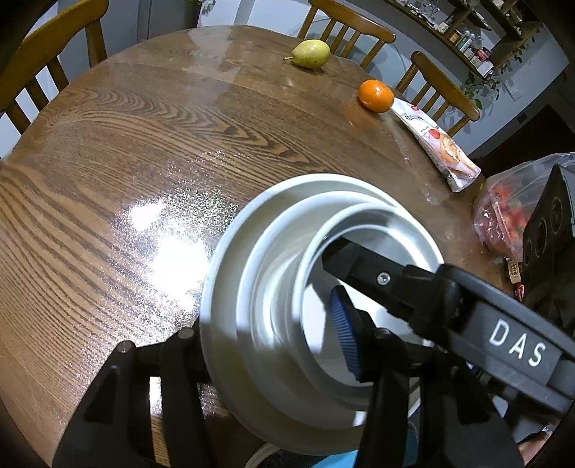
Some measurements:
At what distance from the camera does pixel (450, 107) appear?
Roughly 92.9 centimetres.
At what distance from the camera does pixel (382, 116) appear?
Roughly 31.0 centimetres.
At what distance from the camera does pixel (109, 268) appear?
Roughly 10.7 centimetres.
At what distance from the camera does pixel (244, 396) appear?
Roughly 7.1 centimetres.
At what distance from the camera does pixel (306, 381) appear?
Roughly 8.2 centimetres.
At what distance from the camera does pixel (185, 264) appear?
Roughly 12.9 centimetres.
